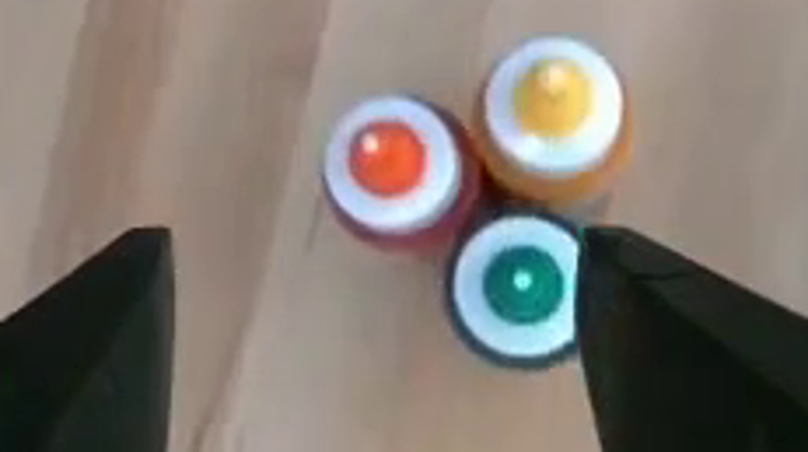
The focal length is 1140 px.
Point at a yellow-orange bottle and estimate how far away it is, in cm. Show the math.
Position in the image: (550, 99)
Endpoints: (485, 88), (623, 157)
Size in the image = √((623 − 485)² + (157 − 88)²) = 154 px
Actual size ≈ 3.1 cm
Depth = focal length × actual size / size in the image = 1140 × 3.1 / 154 = 22.9 cm
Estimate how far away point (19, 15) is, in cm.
36.1
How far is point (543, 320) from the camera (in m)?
0.218
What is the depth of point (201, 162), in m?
0.340
